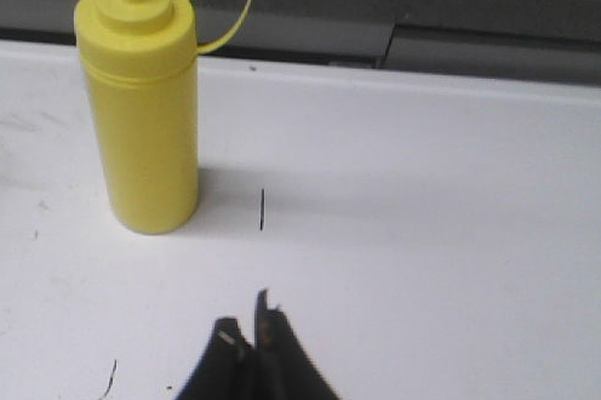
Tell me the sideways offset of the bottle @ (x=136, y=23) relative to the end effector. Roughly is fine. 5 centimeters to the left.
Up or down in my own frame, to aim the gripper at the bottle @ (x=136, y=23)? Up.
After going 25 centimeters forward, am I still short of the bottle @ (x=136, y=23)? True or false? False.
